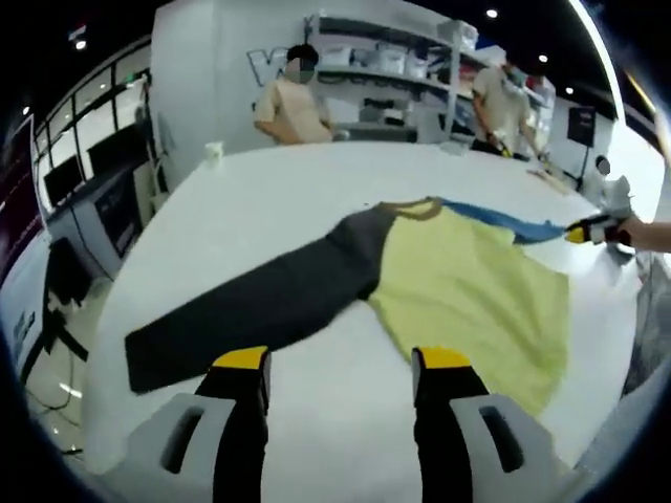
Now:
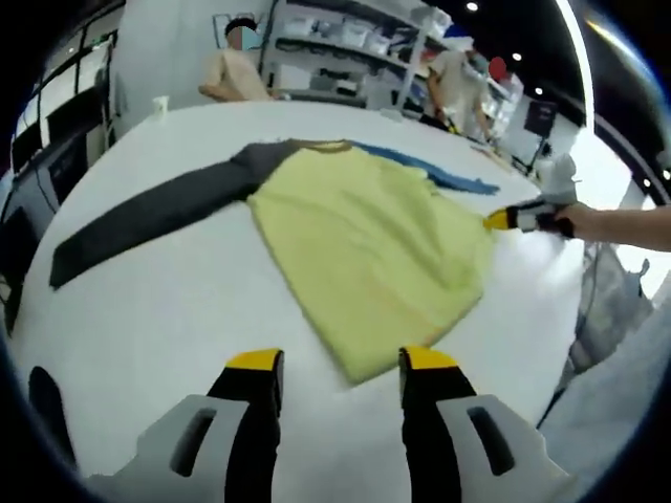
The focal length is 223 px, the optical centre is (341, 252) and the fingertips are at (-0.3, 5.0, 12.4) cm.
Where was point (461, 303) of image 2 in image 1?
[553, 379]
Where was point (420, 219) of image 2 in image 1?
[519, 297]
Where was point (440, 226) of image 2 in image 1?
[535, 301]
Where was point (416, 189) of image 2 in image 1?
[509, 257]
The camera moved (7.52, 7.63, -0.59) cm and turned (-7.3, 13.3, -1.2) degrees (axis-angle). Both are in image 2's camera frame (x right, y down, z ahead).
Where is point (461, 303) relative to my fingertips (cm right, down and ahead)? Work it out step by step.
In image 1: (553, 379)
Lens distortion: too large to triangulate
Depth ≈ 20.5 cm
Right of the camera ≈ 12.6 cm
Down from the camera ≈ 5.3 cm
From the fingertips = (right, down, depth) - fingertips = (12.6, 5.3, 20.5) - (-0.3, 5.0, 12.4) = (12.9, 0.3, 8.1) cm
Would the fingertips close on that exact spot? no
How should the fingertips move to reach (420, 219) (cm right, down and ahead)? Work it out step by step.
In image 1: (519, 297)
Lens distortion: too large to triangulate
Depth ≈ 29.0 cm
Right of the camera ≈ 10.9 cm
Down from the camera ≈ -4.6 cm
From the fingertips = (right, down, depth) - fingertips = (10.9, -4.6, 29.0) - (-0.3, 5.0, 12.4) = (11.2, -9.6, 16.6) cm
Would the fingertips close on that exact spot? no
